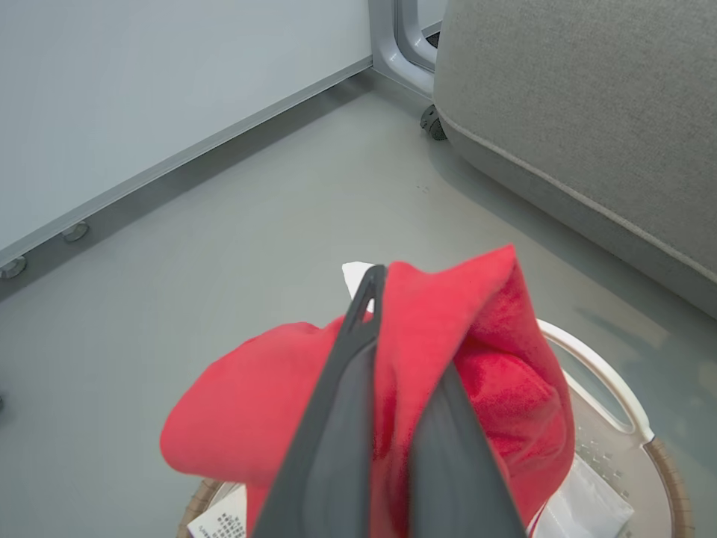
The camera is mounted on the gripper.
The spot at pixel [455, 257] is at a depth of fifty-two centimetres.
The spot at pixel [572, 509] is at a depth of twenty-seven centimetres.
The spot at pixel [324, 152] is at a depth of sixty-seven centimetres.
